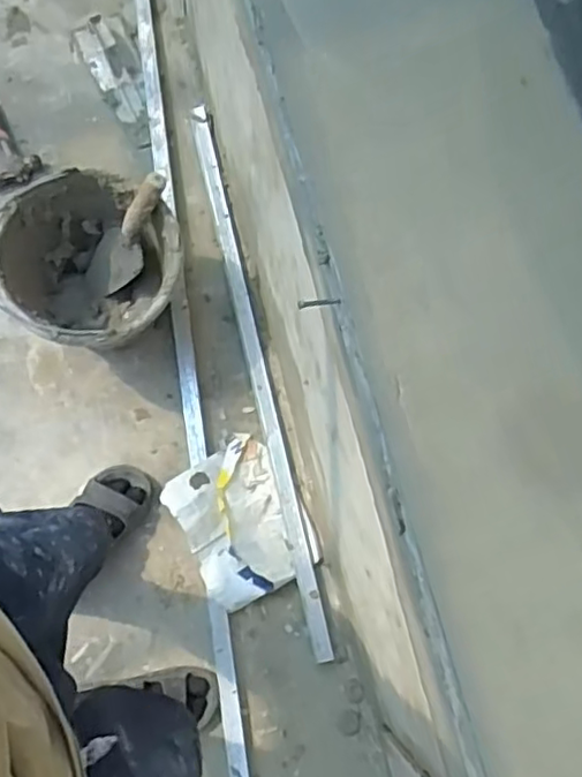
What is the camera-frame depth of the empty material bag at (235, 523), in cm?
118.5
